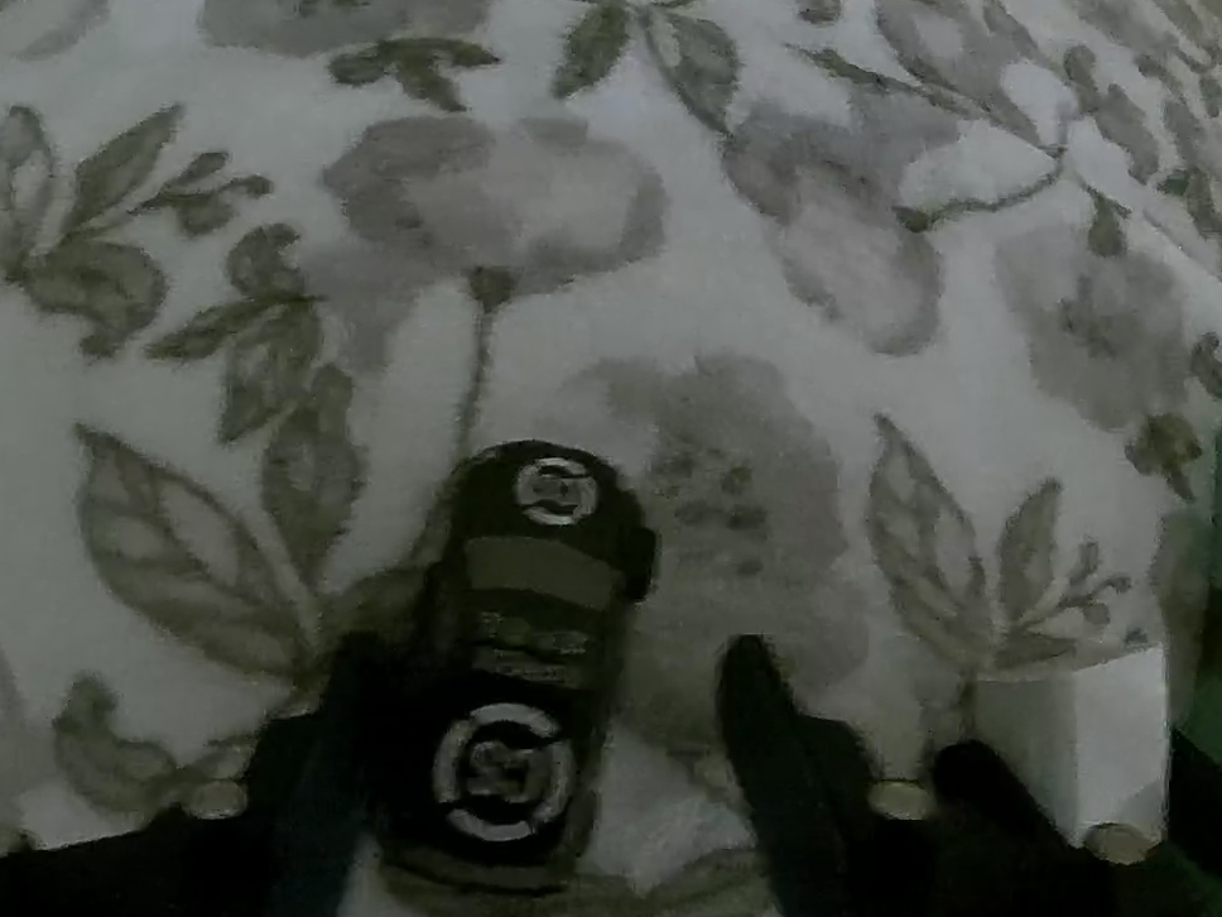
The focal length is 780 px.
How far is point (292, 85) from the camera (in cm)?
15.1
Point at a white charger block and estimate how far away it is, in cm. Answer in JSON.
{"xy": [1082, 742], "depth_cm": 10.7}
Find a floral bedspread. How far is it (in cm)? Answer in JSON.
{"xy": [177, 120], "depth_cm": 14.6}
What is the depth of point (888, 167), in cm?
16.3
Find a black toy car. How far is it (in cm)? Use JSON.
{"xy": [492, 724], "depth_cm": 10.1}
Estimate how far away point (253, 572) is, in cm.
12.4
